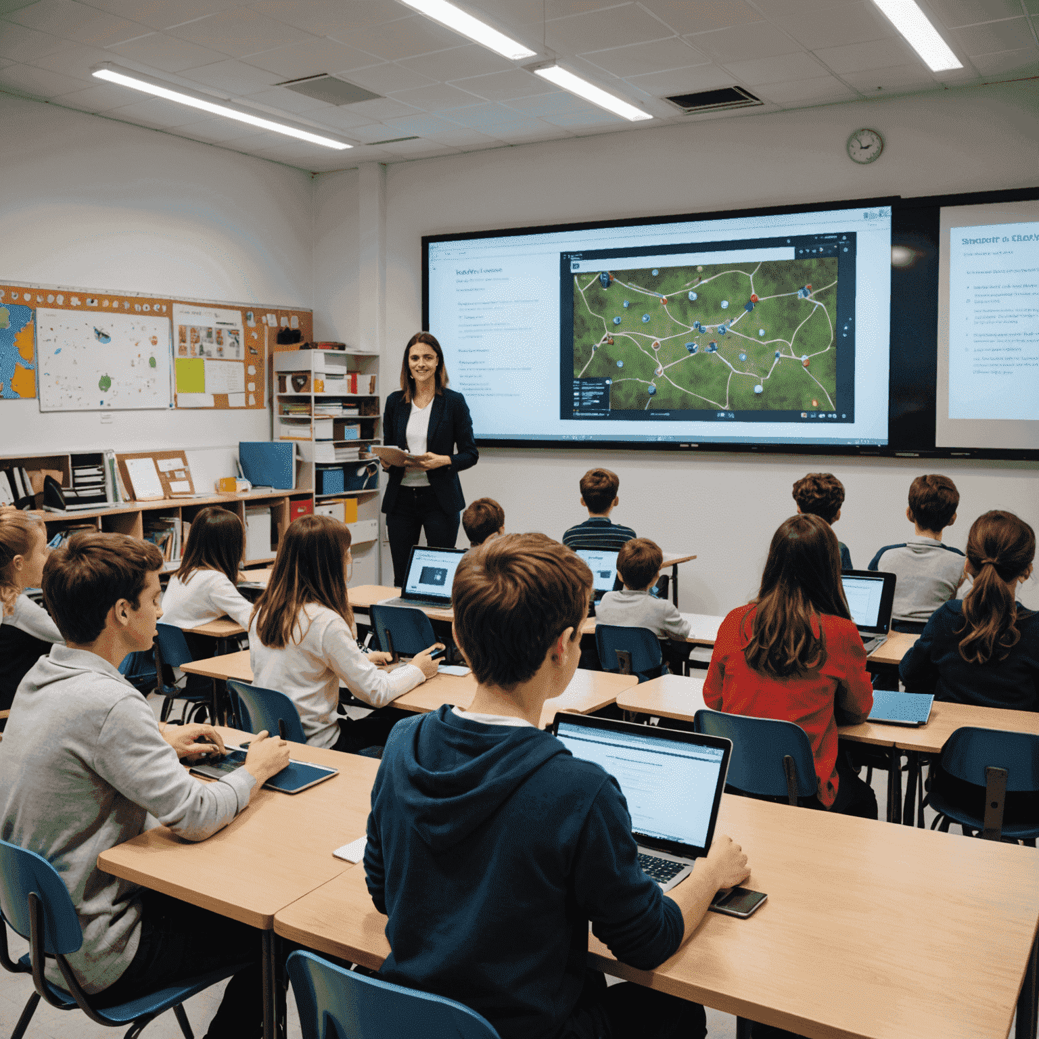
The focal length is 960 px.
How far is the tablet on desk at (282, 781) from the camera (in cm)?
214.1
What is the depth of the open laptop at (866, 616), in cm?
364.6
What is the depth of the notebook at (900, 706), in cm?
270.1
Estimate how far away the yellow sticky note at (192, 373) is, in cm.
665.6
